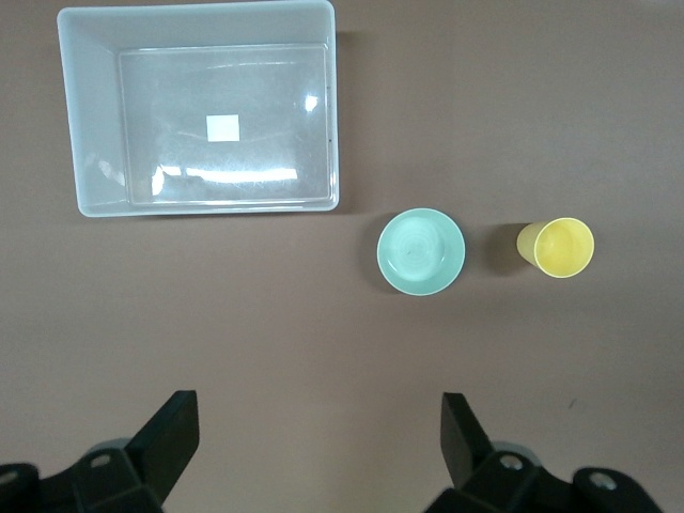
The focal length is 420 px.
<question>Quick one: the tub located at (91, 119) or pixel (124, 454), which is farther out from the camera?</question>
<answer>Looks like the tub located at (91, 119).</answer>
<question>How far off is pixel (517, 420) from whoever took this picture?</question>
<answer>Close to 643 mm.</answer>
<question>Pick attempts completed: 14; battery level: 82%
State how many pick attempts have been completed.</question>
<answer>14 pick attempts have been completed.</answer>
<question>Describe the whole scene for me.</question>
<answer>A large translucent plastic bin sits at the upper left of a plain brownish-grey surface, with a small teal bowl and a yellow cup to its right. Two black gripper parts reach in from the bottom edge.</answer>
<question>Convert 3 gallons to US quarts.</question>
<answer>12 quarts</answer>
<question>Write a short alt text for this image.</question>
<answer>Overhead view of a clear plastic bin, a teal bowl and a yellow cup on a plain surface, with black robot grippers at the bottom.</answer>
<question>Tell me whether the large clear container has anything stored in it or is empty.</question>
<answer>The large clear container looks empty, apart from a small white square at its base.</answer>
